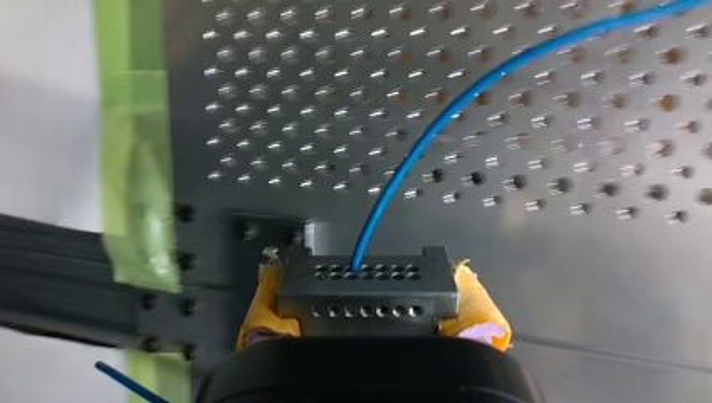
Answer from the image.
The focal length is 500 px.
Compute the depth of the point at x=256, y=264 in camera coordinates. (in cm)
~29.6 cm

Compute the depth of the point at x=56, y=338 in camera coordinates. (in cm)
~36.3 cm

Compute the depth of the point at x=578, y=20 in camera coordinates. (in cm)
~22.7 cm

